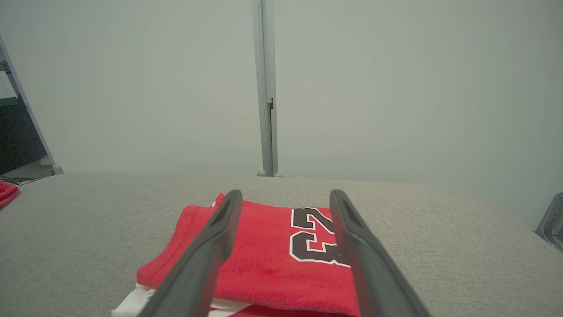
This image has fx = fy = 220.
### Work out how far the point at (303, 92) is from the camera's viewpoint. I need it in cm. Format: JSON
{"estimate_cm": 67.4}

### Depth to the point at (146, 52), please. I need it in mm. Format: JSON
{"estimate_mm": 701}

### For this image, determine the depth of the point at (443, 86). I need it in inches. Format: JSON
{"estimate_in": 23.7}

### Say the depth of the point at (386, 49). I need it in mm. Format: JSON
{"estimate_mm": 590}

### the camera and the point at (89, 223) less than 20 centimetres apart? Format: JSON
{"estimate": false}

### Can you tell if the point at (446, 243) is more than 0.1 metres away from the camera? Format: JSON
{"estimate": true}

